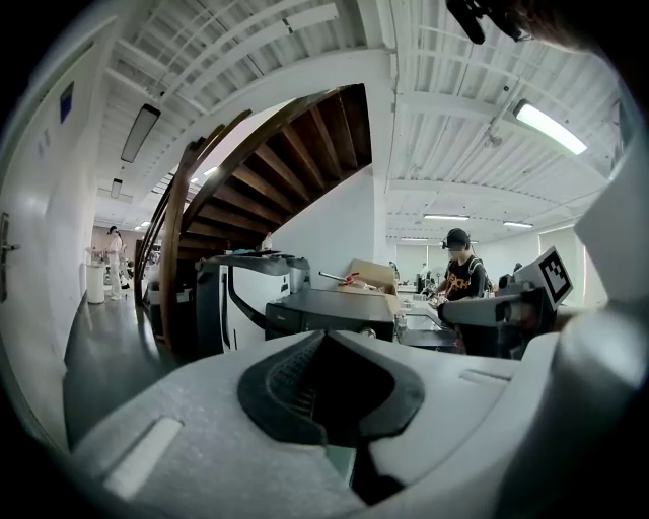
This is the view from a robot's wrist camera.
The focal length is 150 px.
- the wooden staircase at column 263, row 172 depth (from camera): 1.43 m
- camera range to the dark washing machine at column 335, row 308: 0.70 m
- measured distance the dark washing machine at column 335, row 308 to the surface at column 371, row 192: 1.95 m
